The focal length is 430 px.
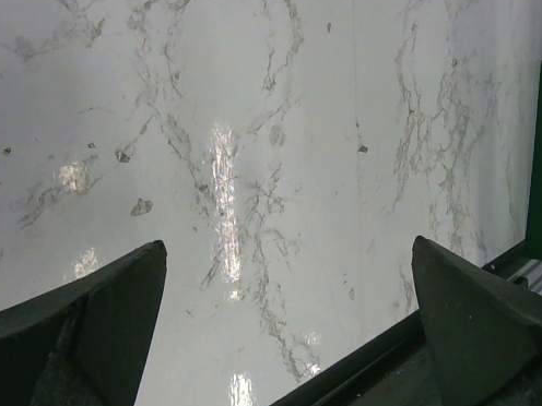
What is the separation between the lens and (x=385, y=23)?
32.0 centimetres

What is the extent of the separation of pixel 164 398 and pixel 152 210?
9.7 cm

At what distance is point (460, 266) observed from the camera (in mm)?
110

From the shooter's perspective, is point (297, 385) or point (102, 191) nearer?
point (102, 191)

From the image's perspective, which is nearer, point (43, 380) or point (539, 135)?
point (43, 380)

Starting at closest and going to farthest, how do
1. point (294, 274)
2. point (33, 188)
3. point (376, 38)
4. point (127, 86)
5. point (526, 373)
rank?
point (526, 373) → point (33, 188) → point (127, 86) → point (294, 274) → point (376, 38)

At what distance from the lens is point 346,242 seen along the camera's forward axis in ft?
1.022

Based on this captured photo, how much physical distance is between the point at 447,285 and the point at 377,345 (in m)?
0.270

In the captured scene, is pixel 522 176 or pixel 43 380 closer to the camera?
pixel 43 380

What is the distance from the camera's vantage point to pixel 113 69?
188 millimetres

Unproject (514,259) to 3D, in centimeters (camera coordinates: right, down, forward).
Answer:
(33.7, 7.8, 57.4)

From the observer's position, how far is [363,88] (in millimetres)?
308

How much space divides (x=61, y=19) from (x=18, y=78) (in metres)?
0.030

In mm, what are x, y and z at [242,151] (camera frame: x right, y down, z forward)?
(-16, -29, 239)

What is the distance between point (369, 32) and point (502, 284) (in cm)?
25.5

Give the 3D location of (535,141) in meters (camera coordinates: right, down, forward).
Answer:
(0.378, -0.088, 0.586)

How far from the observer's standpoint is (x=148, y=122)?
0.201 m

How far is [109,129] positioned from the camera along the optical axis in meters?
0.189

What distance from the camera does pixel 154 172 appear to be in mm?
206

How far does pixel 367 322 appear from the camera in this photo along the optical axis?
0.339 m

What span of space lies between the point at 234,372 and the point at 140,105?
0.157 meters

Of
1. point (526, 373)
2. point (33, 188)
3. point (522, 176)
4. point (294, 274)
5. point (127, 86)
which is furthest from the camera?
point (522, 176)

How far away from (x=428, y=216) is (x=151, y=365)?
0.923 ft
